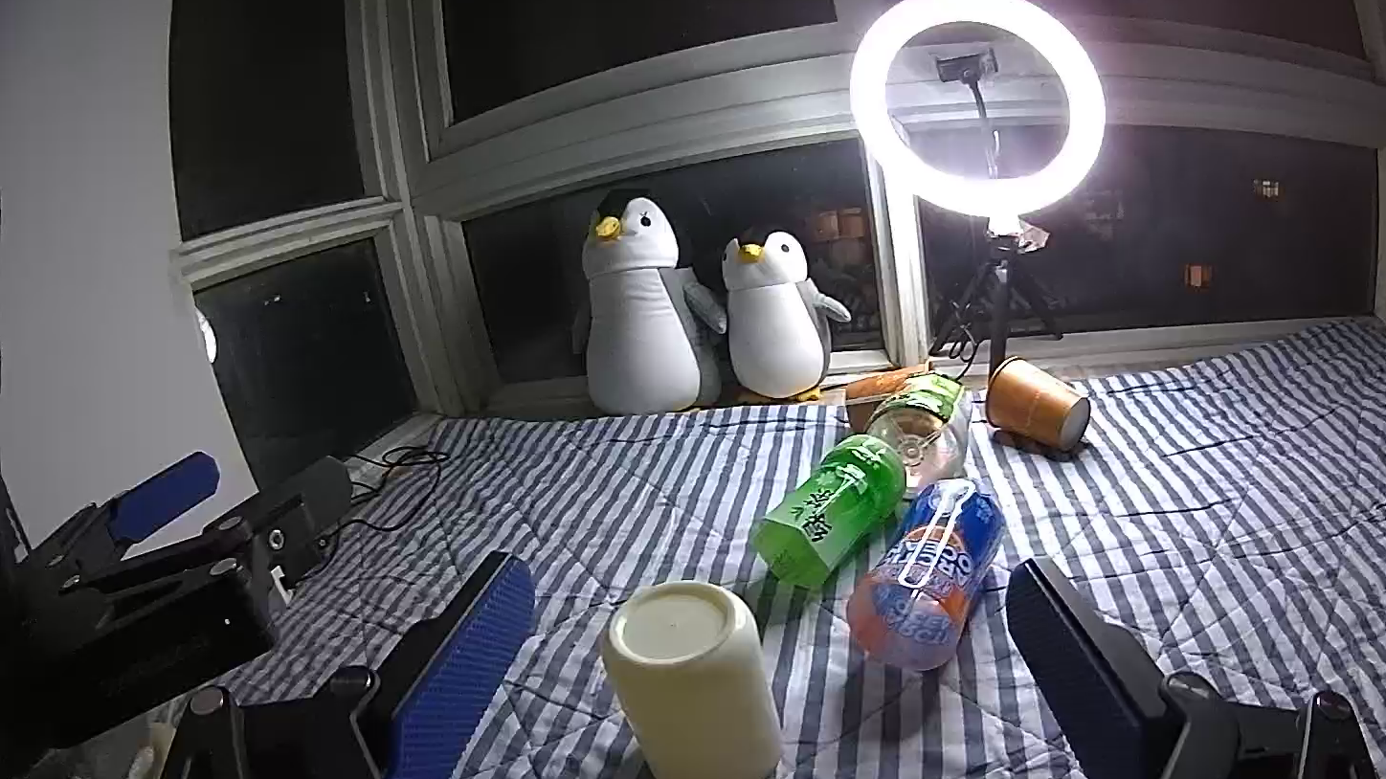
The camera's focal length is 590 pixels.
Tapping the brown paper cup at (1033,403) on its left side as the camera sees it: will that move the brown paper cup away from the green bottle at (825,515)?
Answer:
Yes
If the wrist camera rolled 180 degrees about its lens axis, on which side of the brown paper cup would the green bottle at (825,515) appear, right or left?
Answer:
Right
